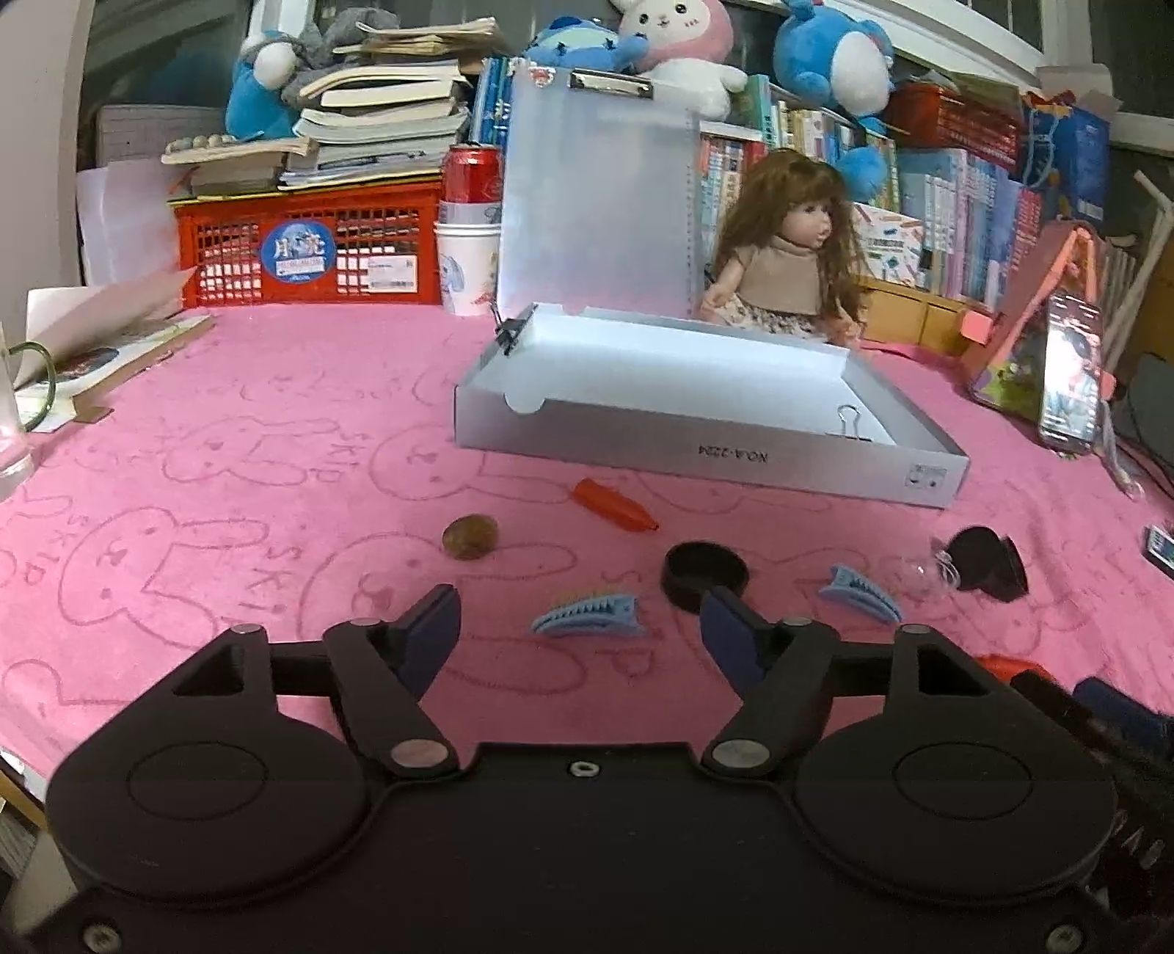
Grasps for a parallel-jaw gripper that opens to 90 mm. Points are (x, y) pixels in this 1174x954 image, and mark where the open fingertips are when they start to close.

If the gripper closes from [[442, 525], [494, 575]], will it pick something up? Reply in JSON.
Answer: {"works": true}

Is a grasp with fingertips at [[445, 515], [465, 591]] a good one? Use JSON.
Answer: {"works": true}

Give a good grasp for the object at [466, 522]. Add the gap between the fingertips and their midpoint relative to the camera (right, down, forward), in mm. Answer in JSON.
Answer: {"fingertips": [[394, 564], [539, 525]], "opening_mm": 65, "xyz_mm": [-47, 34, 219]}

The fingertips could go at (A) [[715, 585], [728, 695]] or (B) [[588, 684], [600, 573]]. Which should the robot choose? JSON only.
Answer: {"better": "B", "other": "misses"}

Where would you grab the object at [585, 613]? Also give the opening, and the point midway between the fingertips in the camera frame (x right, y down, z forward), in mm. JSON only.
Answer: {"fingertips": [[586, 655], [586, 594]], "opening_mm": 30, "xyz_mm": [1, 57, 187]}

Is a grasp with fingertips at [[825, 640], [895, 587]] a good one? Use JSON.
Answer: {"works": true}

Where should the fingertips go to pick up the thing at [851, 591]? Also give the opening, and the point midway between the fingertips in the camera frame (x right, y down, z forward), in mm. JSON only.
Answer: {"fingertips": [[842, 639], [862, 569]], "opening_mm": 52, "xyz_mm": [113, 58, 205]}

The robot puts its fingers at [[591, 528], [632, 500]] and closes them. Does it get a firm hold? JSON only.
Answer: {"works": true}

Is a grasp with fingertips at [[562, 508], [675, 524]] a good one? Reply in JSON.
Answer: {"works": false, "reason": "slips"}

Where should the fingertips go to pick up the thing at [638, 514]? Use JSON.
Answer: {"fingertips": [[581, 540], [650, 495]]}

